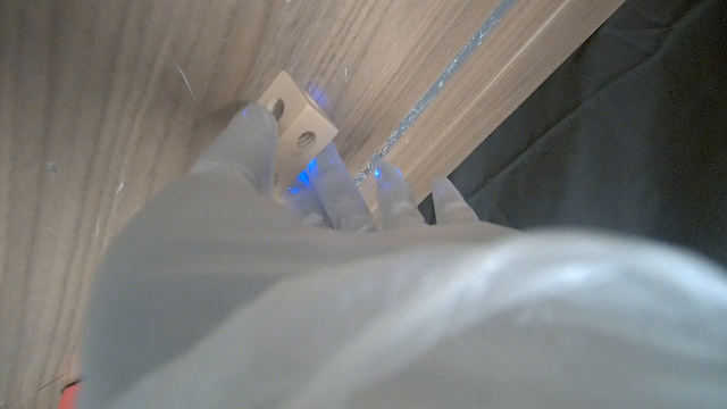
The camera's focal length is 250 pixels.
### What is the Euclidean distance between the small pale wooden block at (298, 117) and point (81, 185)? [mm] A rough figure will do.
103 mm

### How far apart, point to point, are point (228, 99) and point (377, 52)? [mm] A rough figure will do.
94 mm

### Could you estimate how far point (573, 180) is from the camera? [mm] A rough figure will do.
393 mm

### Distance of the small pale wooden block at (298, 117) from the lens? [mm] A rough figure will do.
114 mm

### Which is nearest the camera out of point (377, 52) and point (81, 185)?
point (81, 185)

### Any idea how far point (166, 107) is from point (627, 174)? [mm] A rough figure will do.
534 mm

